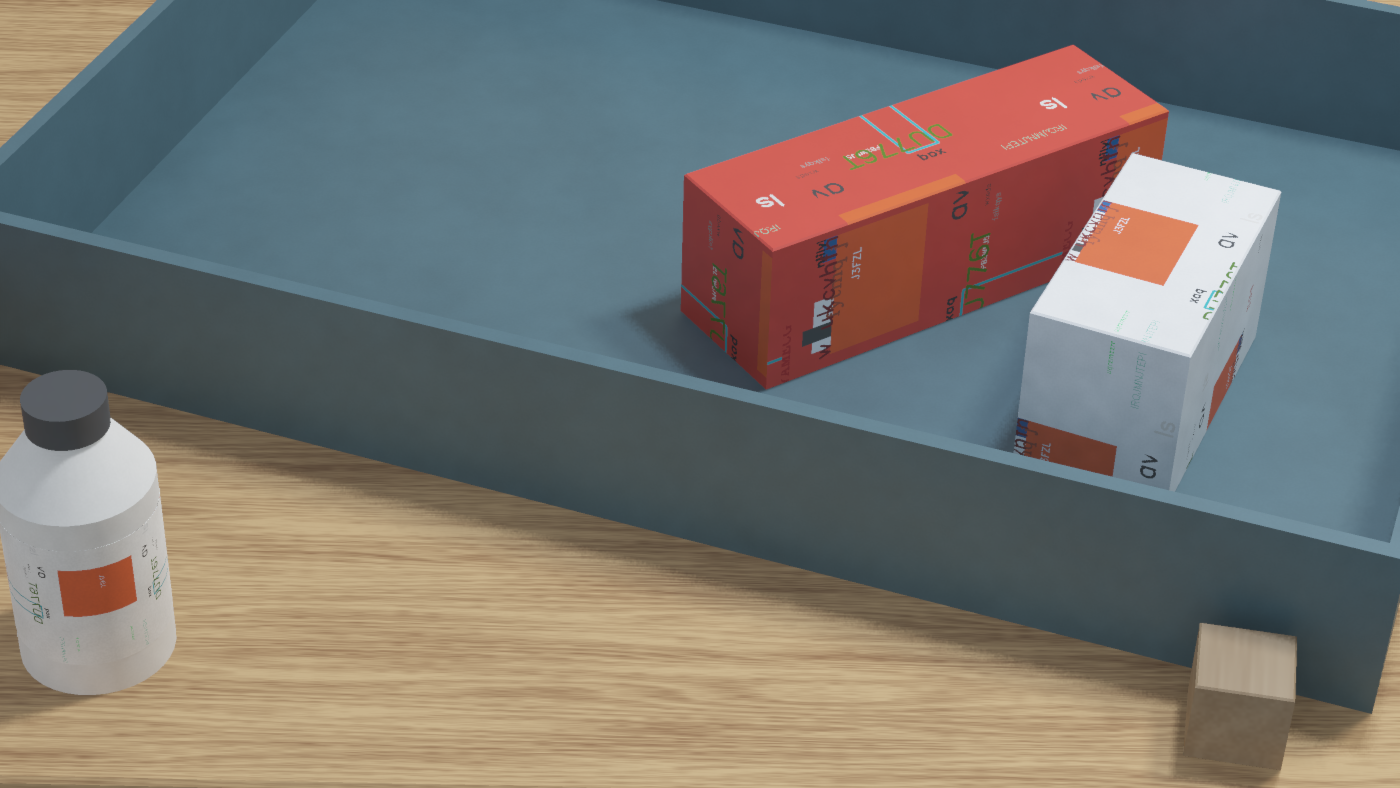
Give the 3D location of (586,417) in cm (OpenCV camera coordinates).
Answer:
(-4.4, 0.9, 109.4)

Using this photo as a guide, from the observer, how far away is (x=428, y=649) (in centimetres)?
105.9

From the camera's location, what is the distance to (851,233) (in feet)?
3.818

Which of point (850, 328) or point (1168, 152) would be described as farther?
point (1168, 152)

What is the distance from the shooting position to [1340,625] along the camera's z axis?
1024 millimetres

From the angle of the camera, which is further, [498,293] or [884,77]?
[884,77]

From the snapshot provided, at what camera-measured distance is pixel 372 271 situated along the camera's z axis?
4.098 ft

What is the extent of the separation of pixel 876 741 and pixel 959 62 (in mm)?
484

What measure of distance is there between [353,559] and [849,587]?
19.4 centimetres

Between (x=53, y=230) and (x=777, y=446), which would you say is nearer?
(x=777, y=446)

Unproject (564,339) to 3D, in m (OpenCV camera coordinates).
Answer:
(-0.058, -0.023, 1.212)

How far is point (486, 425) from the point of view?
3.659 ft

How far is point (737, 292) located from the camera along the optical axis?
118.0cm

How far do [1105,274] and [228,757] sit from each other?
39.4 cm

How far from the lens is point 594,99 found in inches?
53.90

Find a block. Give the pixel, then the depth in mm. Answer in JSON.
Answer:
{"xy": [1240, 696], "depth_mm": 1000}

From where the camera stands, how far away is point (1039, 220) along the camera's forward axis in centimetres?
122.7

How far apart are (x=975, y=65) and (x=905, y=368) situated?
25.8 centimetres
